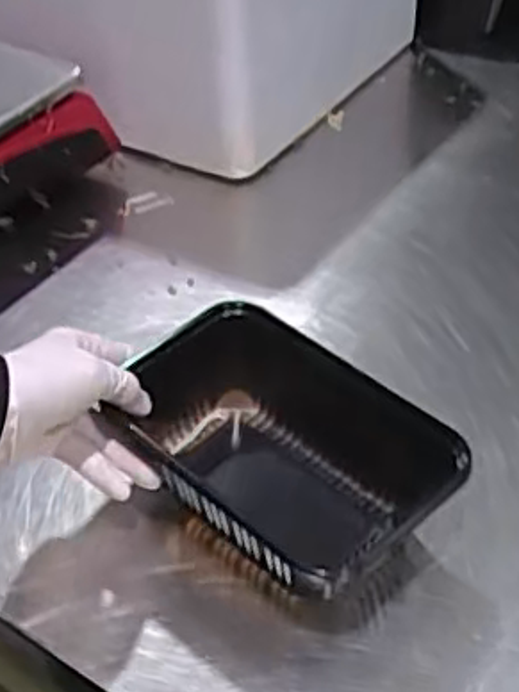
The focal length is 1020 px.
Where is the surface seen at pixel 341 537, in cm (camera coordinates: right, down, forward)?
(4.6, 10.9, 58.0)

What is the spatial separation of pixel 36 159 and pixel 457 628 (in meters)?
0.474

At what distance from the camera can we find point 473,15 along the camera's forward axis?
112.7 cm

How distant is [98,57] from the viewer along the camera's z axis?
0.866 m

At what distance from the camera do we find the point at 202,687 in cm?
49.8

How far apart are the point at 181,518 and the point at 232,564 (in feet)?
0.132

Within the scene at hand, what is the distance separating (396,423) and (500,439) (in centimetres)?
9.7

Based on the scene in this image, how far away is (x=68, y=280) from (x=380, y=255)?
23.3 centimetres

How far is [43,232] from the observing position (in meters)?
0.801

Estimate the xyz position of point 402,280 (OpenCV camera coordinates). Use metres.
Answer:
(0.102, -0.047, 0.758)

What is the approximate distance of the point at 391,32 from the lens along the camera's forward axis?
0.897 metres

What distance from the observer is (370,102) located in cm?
95.9

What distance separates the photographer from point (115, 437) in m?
0.558

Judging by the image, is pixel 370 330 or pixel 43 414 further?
pixel 370 330

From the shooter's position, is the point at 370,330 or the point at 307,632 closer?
the point at 307,632

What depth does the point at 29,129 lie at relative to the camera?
2.464 ft

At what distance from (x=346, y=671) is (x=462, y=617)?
6.8cm

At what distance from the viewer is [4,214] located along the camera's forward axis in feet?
2.666

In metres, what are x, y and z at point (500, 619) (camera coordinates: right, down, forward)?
(0.122, 0.140, 0.531)

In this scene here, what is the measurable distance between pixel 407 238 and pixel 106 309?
9.19 inches
